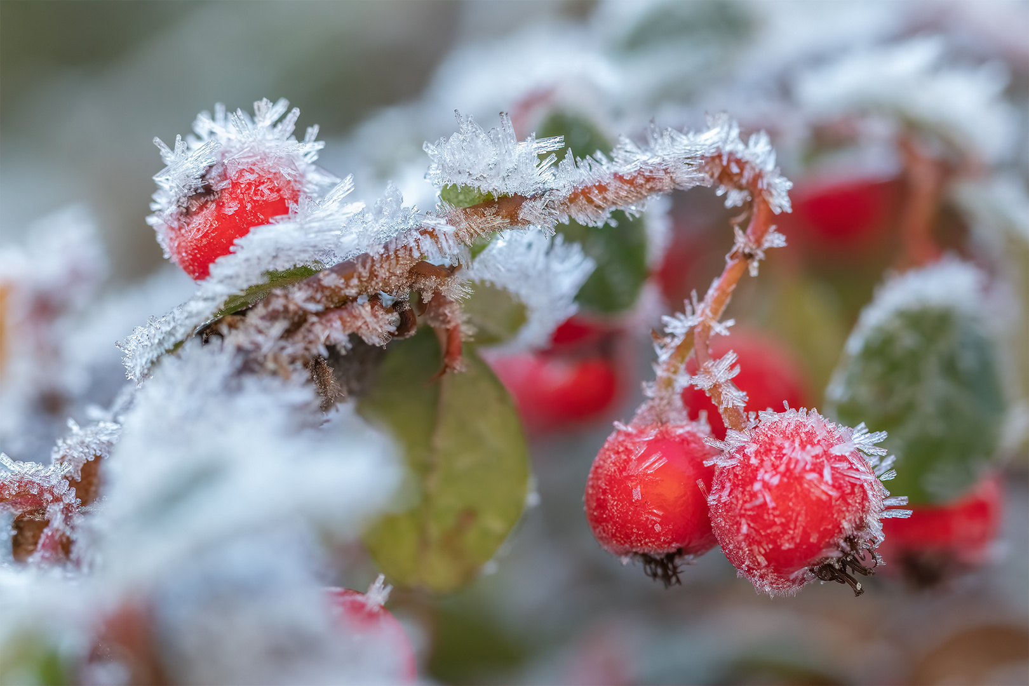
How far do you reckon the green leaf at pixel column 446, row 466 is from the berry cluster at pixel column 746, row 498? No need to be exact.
2 cm.
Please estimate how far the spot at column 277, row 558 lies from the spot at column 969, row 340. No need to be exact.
5 cm.
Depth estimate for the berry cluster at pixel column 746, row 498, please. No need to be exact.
5 cm.
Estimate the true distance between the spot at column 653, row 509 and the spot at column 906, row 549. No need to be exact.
4 cm.
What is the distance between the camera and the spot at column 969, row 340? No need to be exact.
8 cm.
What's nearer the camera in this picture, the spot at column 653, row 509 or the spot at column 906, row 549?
The spot at column 653, row 509.
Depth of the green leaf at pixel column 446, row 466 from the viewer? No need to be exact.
7 cm.
